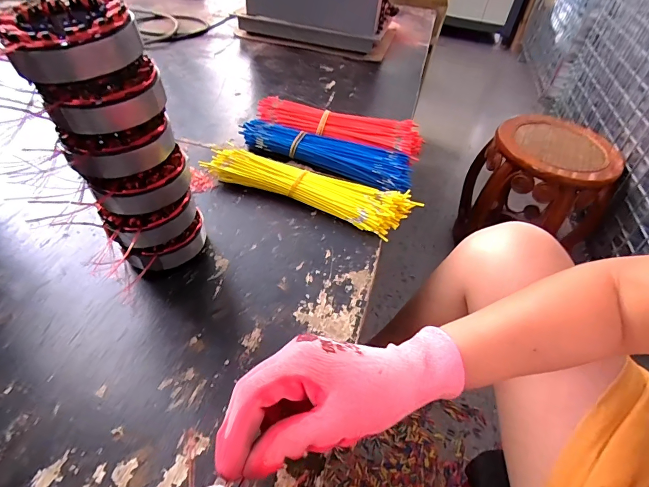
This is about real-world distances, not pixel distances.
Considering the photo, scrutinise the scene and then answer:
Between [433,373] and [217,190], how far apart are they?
36.5 centimetres

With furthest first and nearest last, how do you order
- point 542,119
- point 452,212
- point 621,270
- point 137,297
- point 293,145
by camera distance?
point 452,212, point 542,119, point 293,145, point 137,297, point 621,270

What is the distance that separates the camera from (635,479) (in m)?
0.33

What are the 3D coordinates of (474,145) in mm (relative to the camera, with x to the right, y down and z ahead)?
(622, -407, 1573)

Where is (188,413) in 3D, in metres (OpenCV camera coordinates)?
(-0.110, 0.137, 0.305)

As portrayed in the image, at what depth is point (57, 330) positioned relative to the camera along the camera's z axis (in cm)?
35.6

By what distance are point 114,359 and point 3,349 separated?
0.320ft

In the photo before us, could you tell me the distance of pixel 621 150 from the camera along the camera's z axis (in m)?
1.01

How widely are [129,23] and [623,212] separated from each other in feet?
3.66

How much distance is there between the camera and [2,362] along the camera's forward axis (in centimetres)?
32.8

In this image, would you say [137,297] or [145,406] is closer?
[145,406]

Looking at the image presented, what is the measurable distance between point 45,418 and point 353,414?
251 millimetres

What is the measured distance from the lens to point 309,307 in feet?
1.25

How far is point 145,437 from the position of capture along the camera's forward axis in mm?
292

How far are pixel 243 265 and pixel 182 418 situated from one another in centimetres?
16.4

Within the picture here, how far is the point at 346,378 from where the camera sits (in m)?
0.23

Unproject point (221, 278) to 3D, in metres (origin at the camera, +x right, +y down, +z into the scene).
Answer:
(-0.109, 0.037, 0.403)

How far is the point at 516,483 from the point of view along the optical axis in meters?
0.41

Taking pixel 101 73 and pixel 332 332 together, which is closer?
pixel 101 73

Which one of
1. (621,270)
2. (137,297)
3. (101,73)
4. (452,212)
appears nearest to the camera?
(101,73)

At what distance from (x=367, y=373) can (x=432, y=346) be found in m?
0.06

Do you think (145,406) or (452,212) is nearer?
(145,406)

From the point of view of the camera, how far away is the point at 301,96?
0.70m
